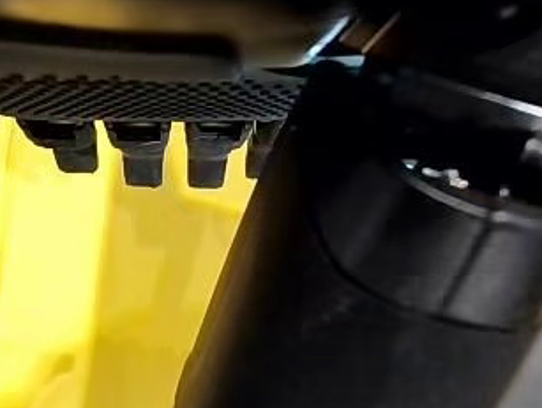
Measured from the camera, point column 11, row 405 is 0.380 metres away.
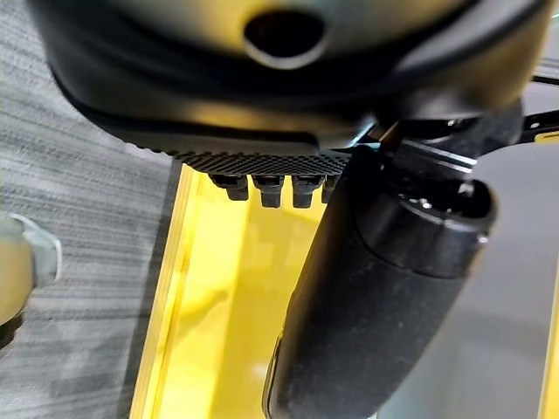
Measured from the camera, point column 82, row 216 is 0.462 metres away.
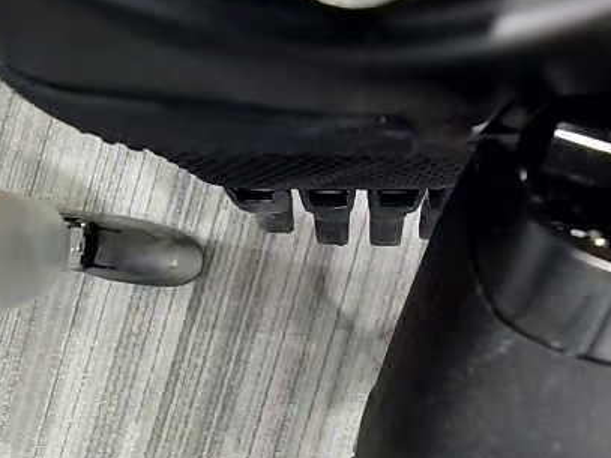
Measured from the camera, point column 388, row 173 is 0.104 metres away.
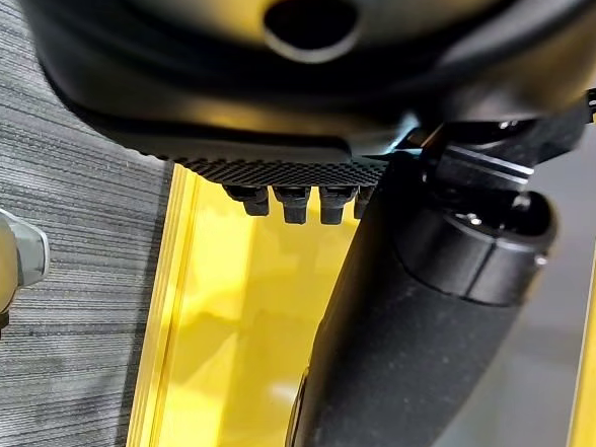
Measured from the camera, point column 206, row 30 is 0.051 metres away.
